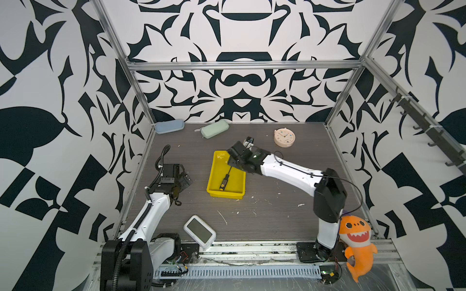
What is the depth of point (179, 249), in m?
0.688
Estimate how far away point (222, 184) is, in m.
0.921
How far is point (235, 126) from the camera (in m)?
1.235
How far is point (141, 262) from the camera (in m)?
0.403
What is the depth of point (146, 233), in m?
0.449
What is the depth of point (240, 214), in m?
0.861
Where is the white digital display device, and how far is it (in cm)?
(196, 230), 77.2 cm
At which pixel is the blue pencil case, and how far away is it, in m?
(162, 127), 1.188 m
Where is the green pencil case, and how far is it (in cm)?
(209, 131), 116.7 cm
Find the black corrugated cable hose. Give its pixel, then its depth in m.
(147, 191), 0.594 m
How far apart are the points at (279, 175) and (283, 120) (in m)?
0.766
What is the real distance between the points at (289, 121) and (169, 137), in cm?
81.9
